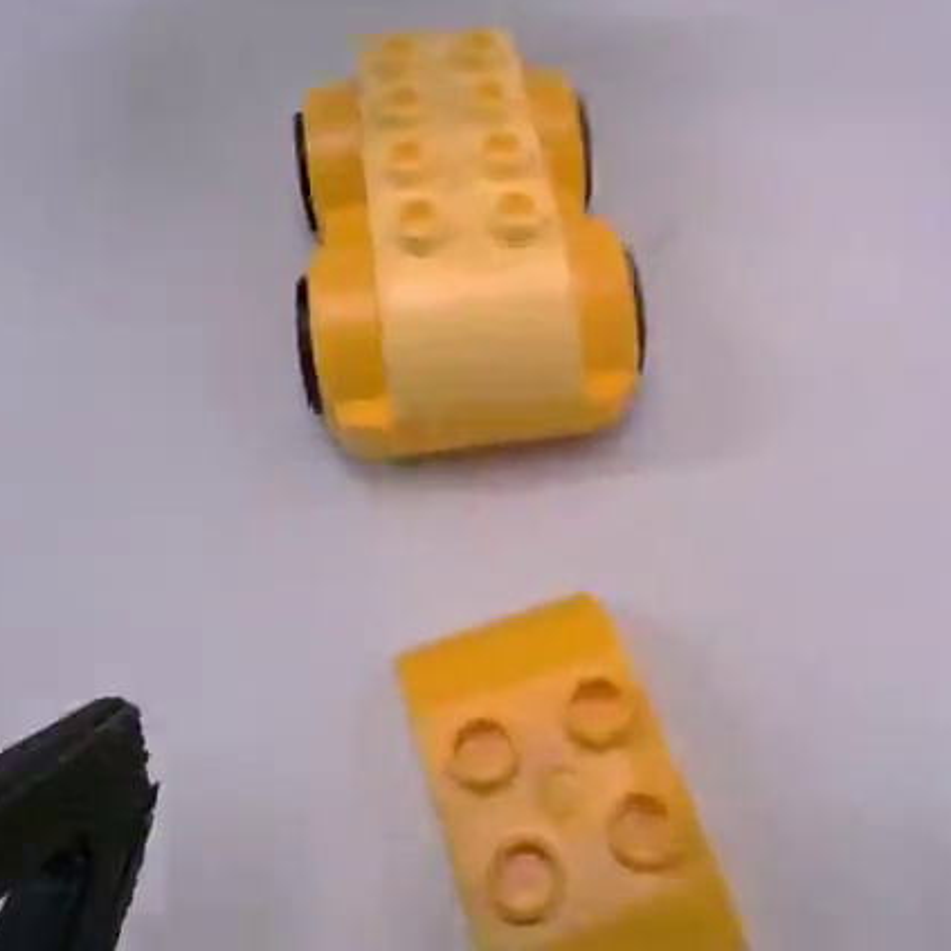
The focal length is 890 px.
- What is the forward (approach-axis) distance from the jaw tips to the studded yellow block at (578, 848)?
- Around 0.006 m
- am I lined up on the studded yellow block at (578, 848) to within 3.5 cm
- Yep
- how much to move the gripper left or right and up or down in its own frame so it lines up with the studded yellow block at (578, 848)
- 0.001 m to the right, 0.025 m down
